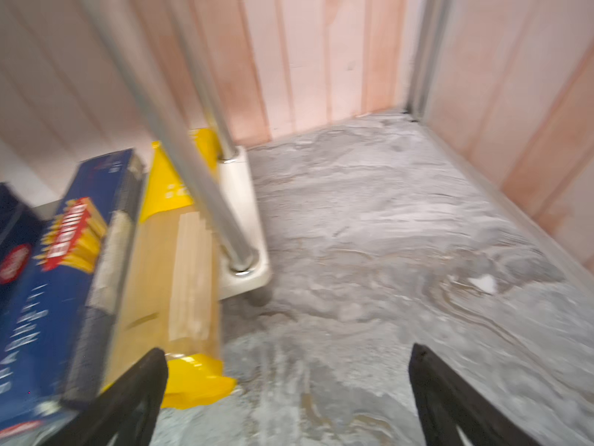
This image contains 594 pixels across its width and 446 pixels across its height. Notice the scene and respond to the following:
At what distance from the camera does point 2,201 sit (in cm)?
24.3

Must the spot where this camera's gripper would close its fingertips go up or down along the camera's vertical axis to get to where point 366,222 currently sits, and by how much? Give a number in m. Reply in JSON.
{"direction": "up", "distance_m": 0.051}

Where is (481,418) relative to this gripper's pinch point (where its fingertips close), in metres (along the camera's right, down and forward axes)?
(0.053, 0.000, -0.026)

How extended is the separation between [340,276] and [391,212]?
109 mm

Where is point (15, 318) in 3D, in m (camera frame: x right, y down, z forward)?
(-0.207, 0.065, 0.175)

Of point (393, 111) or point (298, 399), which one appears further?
point (393, 111)

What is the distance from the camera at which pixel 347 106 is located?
1.500 feet

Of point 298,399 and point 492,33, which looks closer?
point 298,399

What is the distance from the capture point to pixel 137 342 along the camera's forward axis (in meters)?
0.165

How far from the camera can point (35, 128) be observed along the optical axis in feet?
1.255

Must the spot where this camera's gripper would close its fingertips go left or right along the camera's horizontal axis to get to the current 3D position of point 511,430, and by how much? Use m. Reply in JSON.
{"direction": "right", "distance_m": 0.056}

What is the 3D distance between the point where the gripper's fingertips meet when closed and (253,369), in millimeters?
161

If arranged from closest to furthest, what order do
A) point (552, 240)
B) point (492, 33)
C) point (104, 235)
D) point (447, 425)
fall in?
point (447, 425) → point (104, 235) → point (552, 240) → point (492, 33)

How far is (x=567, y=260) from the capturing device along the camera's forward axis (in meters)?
0.261

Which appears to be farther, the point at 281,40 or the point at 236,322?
the point at 281,40

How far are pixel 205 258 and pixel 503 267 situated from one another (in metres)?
0.293

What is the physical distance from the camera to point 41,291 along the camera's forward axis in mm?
186

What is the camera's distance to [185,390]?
6.32 inches

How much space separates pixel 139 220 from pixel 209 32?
0.271m

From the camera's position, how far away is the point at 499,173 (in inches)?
13.48

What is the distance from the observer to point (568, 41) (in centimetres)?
24.1

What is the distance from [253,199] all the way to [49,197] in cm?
46.7

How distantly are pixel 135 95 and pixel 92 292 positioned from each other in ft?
0.523

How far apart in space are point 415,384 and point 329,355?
0.487 feet

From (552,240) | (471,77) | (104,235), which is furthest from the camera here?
(471,77)

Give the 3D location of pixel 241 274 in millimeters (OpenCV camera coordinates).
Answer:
(-48, 41, 214)

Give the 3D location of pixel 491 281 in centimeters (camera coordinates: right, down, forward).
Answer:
(19.2, 5.4, 25.4)
